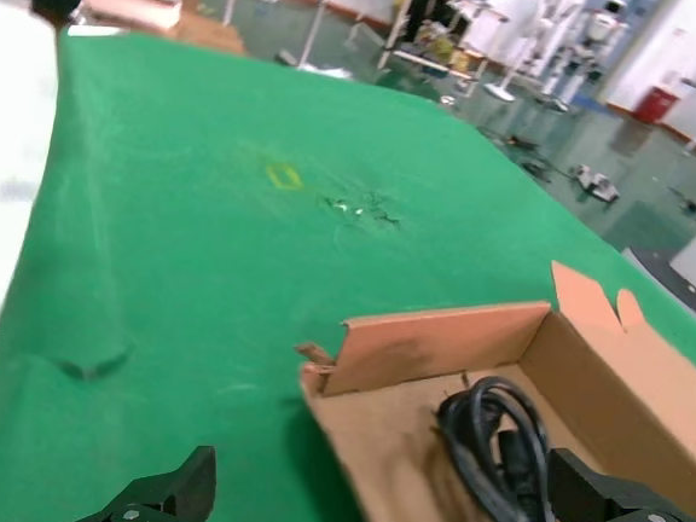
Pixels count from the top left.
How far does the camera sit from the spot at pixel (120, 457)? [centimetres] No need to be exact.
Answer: Looks like 20 centimetres.
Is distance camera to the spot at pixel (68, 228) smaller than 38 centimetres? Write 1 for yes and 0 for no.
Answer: 1
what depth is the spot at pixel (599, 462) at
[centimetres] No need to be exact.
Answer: 31 centimetres or so.
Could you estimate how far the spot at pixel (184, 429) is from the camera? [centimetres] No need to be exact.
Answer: That's 22 centimetres.
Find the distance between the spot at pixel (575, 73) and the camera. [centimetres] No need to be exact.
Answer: Close to 546 centimetres.
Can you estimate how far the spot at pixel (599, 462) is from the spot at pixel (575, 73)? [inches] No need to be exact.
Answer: That's roughly 243 inches.
